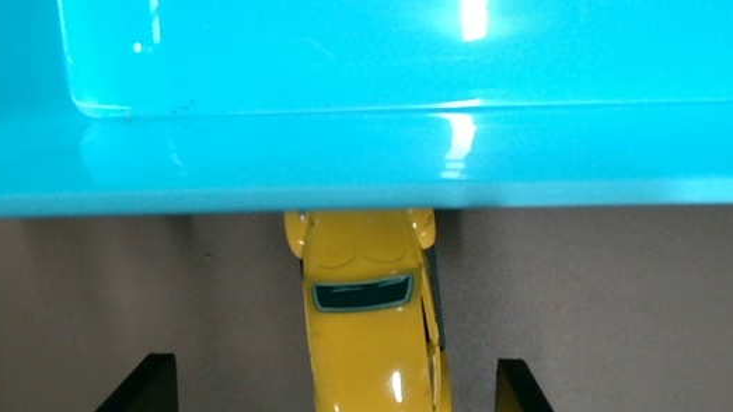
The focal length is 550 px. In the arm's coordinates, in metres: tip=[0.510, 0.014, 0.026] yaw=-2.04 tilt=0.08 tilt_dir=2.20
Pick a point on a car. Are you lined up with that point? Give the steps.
Car: at (370, 348)
Going straight down, the gripper lands at: (337, 389)
Gap right in the picture ≈ 0.011 m
Gap up in the picture ≈ 0.016 m
Picture right, in the arm's axes = (cos(yaw), sin(yaw)) = (cos(-2.04), sin(-2.04)) = (-0.452, -0.892)
Picture up, in the arm's axes = (-sin(yaw), cos(yaw)) = (0.892, -0.452)
Move = gap right × picture right + gap up × picture up = 0.011 × (-0.452, -0.892) + 0.016 × (0.892, -0.452) = (0.009, -0.017) m
Goal = tip + move = (0.510, 0.014) + (0.009, -0.017) = (0.519, -0.003) m
Length of the move = √(0.009² + (-0.017)²) = 0.019 m
Lined up (within 0.02 m)? 0.019 < 0.02, so yes
